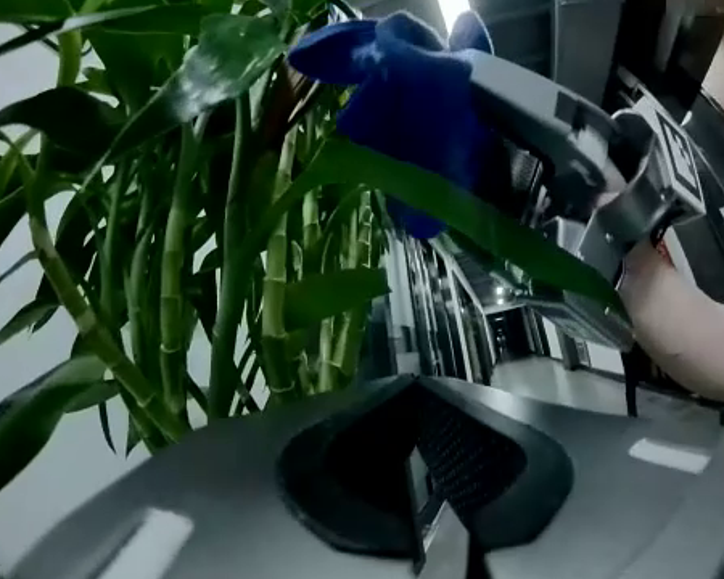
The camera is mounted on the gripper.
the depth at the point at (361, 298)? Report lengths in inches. around 7 inches
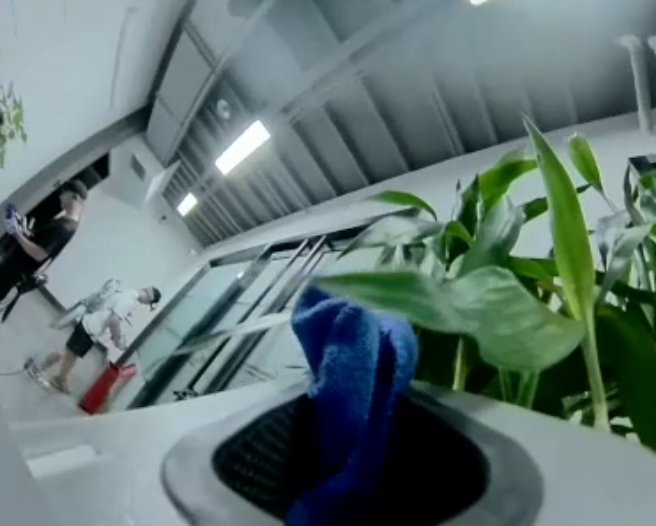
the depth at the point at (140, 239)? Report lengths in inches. around 173 inches
